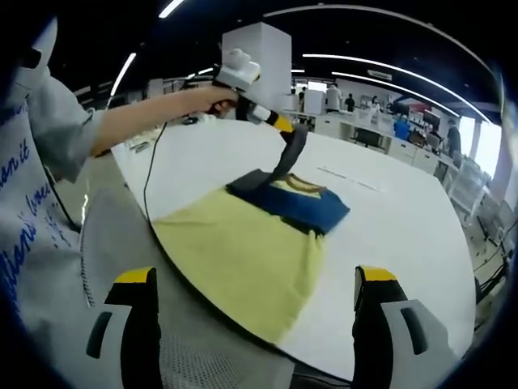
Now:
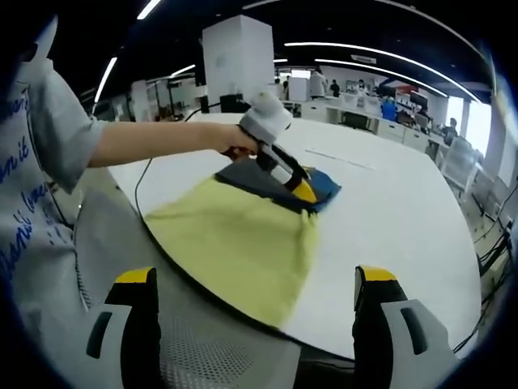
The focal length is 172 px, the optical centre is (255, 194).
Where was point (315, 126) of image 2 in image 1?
[328, 141]
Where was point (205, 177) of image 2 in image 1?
[215, 187]
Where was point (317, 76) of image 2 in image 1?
[333, 90]
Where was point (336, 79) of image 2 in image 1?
[352, 93]
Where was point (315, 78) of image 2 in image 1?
[331, 91]
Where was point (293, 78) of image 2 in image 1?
[309, 90]
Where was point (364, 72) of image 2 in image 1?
[379, 88]
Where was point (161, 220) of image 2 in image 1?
[168, 226]
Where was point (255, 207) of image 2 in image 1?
[263, 223]
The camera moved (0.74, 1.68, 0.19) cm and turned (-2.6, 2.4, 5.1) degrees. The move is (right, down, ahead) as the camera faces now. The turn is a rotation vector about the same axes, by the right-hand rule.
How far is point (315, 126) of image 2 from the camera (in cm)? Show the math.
Match in image 1: (328, 141)
Lens distortion: too large to triangulate
Depth by eye ~ 98.6 cm
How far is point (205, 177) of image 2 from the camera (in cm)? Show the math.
Match in image 1: (215, 187)
Lens distortion: small
With the camera's turn undone = (215, 187) rotated by (2.6, -2.4, -5.1) degrees = (206, 183)
Disparity in y = 183 - 177 = 6 px, too small to triangulate
Depth by eye ~ 51.2 cm
